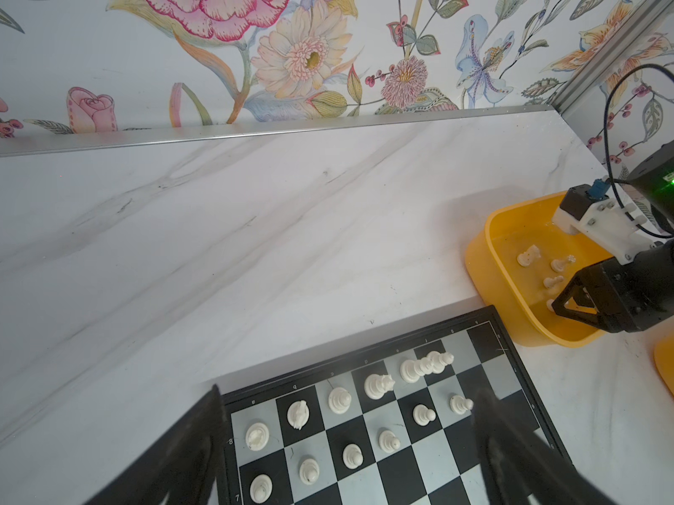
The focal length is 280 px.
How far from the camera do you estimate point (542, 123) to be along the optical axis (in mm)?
583

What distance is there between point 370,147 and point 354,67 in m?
0.116

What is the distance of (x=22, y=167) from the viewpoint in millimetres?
316

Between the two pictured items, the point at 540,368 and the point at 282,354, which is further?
the point at 540,368

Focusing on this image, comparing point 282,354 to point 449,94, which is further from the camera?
point 449,94

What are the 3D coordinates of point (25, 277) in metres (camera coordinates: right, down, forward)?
(-0.284, 0.021, 0.273)

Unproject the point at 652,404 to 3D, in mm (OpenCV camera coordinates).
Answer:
(404, 181, 348)

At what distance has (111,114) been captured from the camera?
1.200 feet

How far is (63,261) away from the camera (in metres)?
0.286

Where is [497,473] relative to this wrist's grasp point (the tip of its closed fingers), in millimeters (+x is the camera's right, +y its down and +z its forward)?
(42, 11, -15)

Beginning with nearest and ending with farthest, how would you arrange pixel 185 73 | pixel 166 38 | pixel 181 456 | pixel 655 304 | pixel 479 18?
pixel 181 456 → pixel 655 304 → pixel 166 38 → pixel 185 73 → pixel 479 18

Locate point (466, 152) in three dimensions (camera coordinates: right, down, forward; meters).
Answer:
(0.229, -0.165, 0.487)

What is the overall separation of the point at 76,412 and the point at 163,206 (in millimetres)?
192

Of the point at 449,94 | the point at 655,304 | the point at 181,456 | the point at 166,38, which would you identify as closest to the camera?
the point at 181,456

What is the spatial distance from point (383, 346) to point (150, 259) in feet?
0.831

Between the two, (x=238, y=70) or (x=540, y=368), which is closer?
(x=540, y=368)

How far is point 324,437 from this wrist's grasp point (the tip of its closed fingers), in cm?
18.1

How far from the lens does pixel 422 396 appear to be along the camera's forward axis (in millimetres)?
277

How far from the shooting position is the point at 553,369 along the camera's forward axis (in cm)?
34.1

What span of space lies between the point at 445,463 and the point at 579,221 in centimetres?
28.0

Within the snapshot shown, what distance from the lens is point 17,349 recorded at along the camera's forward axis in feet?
0.820

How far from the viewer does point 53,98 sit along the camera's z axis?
0.332 metres

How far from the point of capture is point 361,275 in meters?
0.343

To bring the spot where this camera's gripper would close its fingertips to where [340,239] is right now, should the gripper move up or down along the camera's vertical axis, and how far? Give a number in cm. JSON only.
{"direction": "up", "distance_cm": 6.5}

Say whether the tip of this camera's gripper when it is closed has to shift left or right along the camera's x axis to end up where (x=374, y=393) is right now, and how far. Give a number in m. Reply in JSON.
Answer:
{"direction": "right", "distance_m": 0.031}

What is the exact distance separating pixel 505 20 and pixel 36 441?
75.0cm

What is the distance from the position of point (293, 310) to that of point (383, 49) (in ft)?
1.266
